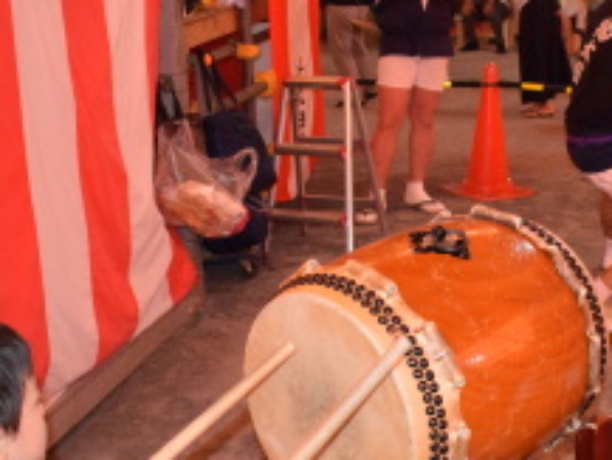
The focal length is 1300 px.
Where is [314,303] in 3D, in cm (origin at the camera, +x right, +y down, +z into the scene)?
(2, 13, 236)

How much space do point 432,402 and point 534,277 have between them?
16.2 inches

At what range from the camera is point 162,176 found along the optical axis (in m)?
5.89

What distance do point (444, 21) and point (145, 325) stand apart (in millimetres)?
3019

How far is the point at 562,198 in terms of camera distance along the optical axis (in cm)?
795

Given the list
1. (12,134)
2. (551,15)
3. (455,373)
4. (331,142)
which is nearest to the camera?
(455,373)

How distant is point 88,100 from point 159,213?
822 millimetres

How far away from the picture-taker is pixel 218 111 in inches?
265

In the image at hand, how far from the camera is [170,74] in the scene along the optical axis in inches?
235

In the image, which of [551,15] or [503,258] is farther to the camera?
[551,15]

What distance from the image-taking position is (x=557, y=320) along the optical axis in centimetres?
248

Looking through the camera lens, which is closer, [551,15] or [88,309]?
[88,309]

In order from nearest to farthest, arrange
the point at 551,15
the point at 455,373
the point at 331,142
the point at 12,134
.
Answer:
the point at 455,373 → the point at 12,134 → the point at 331,142 → the point at 551,15

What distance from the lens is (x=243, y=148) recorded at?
646 centimetres

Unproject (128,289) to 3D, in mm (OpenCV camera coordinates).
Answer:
(-675, 232, 5153)

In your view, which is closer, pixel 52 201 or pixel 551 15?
pixel 52 201

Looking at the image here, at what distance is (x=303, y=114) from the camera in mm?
7977

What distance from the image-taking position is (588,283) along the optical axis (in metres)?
2.57

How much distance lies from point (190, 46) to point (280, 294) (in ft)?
13.2

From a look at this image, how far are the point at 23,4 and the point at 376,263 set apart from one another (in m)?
2.33

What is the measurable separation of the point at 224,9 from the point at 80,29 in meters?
2.22

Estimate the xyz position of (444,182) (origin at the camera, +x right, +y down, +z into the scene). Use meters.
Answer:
(0.92, -0.32, 8.69)

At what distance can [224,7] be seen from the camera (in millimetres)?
6969
